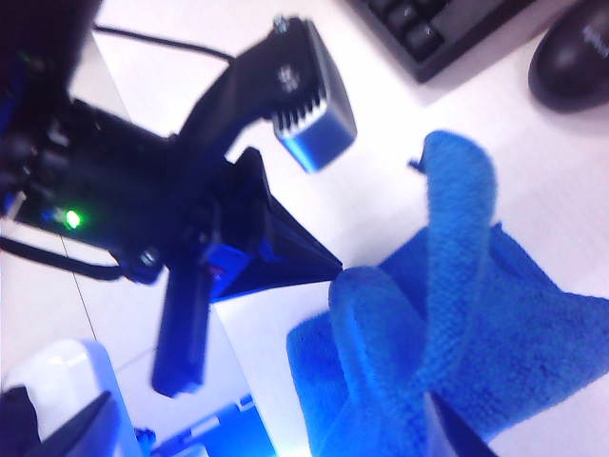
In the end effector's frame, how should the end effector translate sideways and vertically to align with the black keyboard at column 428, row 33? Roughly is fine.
right: 77 mm / up: 43 mm
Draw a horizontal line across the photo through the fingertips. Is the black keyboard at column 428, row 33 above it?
yes
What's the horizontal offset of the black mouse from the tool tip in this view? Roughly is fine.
right: 148 mm
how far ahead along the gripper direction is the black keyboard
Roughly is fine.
228 mm
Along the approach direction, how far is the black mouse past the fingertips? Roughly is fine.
191 mm
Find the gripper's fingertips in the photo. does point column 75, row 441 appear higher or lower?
lower
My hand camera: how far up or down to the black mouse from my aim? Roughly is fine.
up: 32 mm
